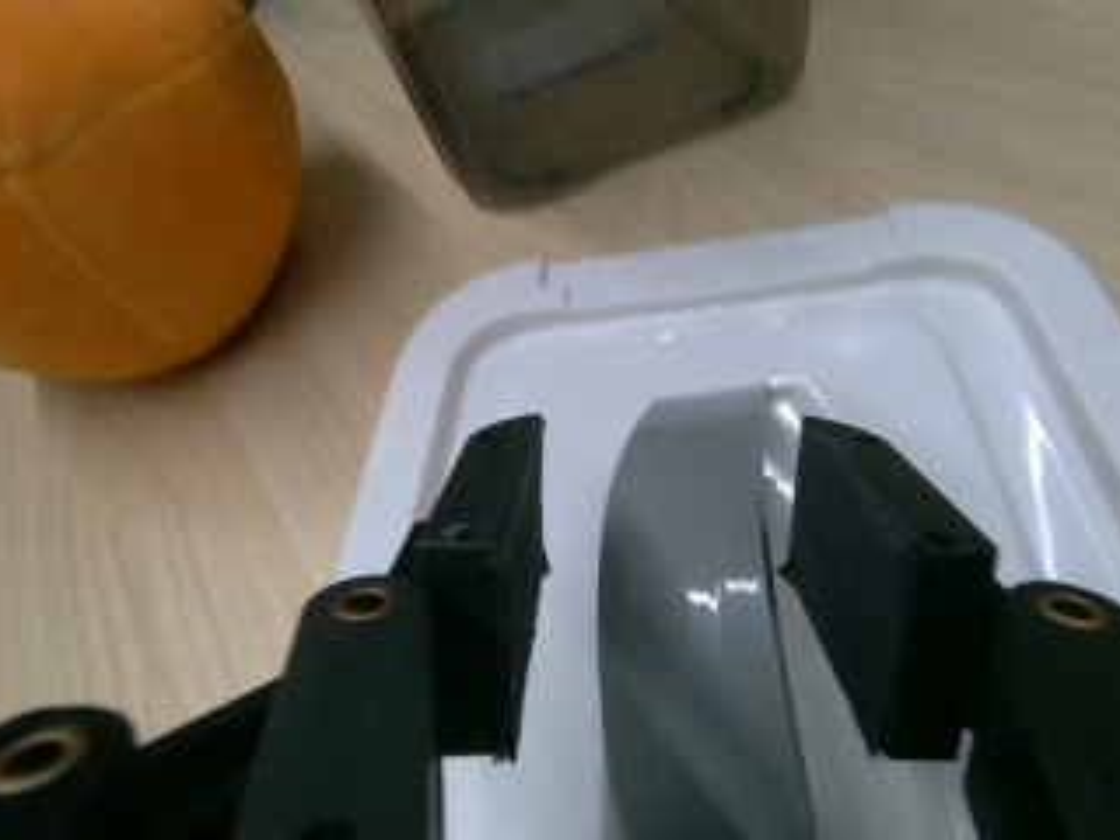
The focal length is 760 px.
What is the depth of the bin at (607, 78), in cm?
24.7
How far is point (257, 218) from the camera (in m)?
0.21
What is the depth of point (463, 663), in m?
0.07
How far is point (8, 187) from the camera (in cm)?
16.0
